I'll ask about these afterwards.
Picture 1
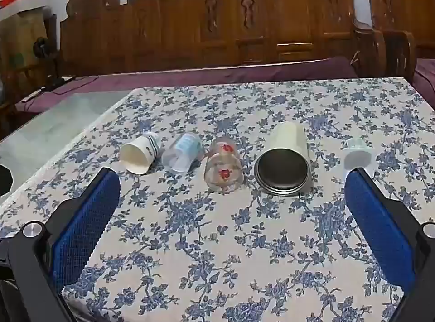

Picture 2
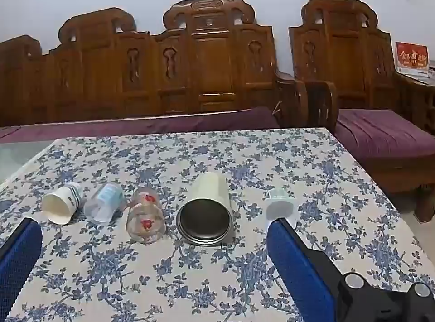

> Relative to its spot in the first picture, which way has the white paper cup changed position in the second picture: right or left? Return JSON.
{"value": "left"}
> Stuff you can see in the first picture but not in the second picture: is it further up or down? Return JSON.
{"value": "down"}
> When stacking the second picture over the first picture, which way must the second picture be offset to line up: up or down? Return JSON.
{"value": "up"}
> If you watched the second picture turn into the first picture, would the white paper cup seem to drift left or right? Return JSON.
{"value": "right"}
